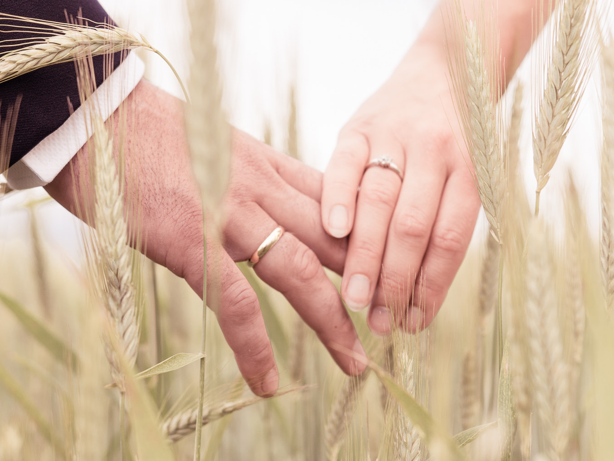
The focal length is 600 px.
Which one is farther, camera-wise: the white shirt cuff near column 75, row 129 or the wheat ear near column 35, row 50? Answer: The white shirt cuff
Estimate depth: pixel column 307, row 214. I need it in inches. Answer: Around 17.8 in
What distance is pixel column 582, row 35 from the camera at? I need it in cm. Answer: Around 26.8 cm
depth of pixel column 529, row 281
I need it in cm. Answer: Around 23.1 cm
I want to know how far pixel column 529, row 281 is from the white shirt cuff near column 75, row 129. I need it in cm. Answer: Around 27.7 cm
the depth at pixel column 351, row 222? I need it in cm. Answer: Around 45.5 cm
